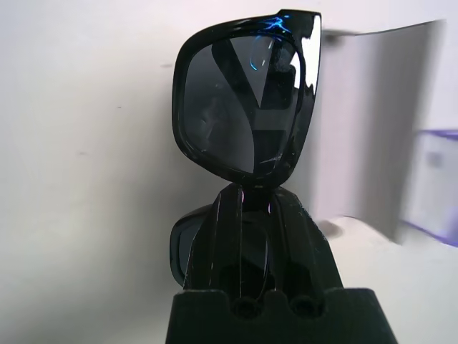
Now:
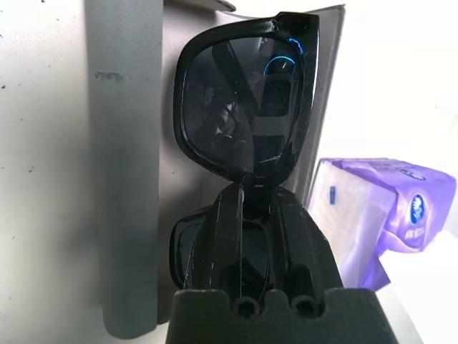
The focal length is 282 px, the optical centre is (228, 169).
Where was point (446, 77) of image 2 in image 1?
out of view
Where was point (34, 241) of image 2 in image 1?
hidden
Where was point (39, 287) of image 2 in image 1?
hidden
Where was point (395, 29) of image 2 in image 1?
out of view
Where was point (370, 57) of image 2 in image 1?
out of view
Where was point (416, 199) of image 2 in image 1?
out of view
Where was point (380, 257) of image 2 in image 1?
out of view
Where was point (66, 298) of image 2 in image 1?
hidden
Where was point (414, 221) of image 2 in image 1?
out of view
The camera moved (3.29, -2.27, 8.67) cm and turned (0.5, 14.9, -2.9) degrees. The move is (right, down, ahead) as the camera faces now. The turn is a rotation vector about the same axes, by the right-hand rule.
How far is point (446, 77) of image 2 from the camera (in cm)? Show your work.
Same point in image 1: out of view, so can't triangulate
Estimated depth ≈ 30.7 cm
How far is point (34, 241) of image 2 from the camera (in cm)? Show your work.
Same point in image 1: hidden, so can't triangulate
Estimated depth ≈ 11.3 cm
